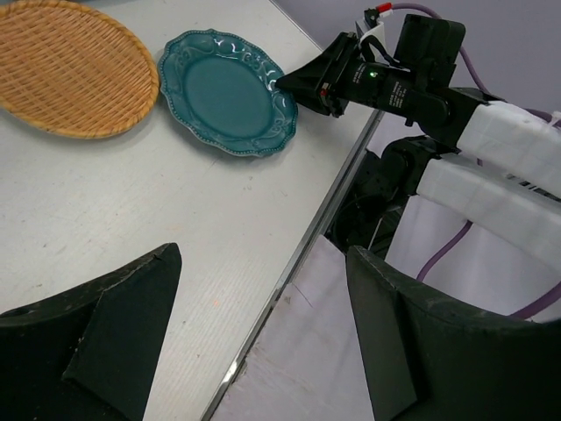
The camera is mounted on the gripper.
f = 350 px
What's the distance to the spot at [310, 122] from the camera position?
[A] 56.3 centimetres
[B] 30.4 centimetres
[A] 56.3 centimetres
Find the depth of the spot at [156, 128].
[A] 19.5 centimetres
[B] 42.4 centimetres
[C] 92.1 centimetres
[B] 42.4 centimetres
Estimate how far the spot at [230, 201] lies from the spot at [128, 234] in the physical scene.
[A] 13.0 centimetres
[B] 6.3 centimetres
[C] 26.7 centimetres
[A] 13.0 centimetres
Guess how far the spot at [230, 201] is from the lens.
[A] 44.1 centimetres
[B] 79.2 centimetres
[A] 44.1 centimetres
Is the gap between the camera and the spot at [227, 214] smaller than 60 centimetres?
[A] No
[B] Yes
[B] Yes
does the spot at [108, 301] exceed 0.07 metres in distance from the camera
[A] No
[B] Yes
[B] Yes
